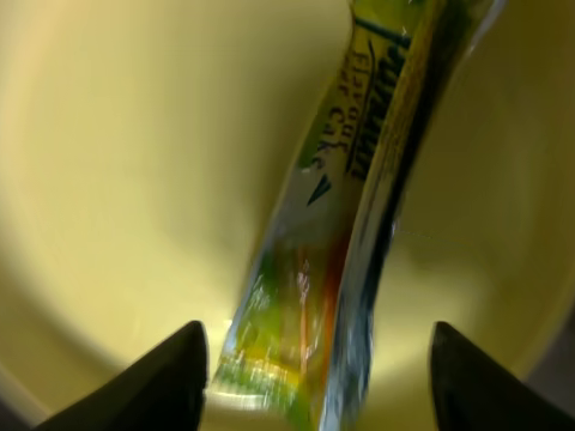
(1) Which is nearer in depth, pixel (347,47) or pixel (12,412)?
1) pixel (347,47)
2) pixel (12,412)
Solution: 1
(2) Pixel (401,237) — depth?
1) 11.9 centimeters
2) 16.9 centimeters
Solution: 1
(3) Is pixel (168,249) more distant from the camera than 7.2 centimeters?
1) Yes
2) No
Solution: 1
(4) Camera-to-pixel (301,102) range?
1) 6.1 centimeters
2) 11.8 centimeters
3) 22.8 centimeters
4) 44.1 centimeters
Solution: 2
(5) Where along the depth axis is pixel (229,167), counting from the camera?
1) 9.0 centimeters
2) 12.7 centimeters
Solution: 2
